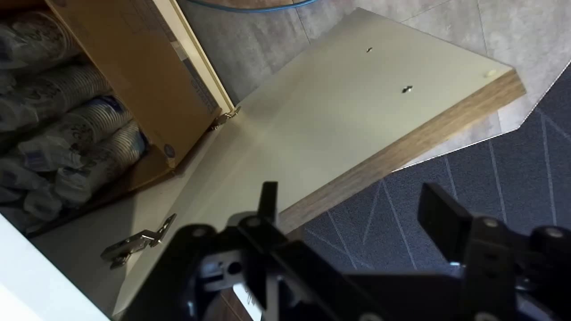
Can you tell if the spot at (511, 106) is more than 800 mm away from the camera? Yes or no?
yes
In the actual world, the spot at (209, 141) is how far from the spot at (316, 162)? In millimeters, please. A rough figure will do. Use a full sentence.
The distance separating the spot at (209, 141) and the spot at (316, 162) is roughly 529 mm.
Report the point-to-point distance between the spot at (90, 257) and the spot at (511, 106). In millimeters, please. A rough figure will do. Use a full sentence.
Measured in 3D, the distance from the spot at (90, 257) to the spot at (511, 106) is 1227 mm.
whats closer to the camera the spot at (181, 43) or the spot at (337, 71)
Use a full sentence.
When the spot at (181, 43) and the spot at (337, 71) are compared by distance to the camera, the closer is the spot at (337, 71).
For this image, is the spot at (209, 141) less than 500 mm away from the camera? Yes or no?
no
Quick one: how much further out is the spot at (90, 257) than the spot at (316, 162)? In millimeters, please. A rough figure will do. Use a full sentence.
The difference in camera distance, the spot at (90, 257) minus the spot at (316, 162), is 199 mm.
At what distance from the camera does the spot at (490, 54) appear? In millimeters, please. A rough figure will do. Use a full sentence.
From the look of it, the spot at (490, 54) is 1006 mm from the camera.
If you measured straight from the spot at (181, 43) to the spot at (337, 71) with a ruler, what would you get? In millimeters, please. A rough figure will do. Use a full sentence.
From the spot at (181, 43) to the spot at (337, 71) it is 525 mm.
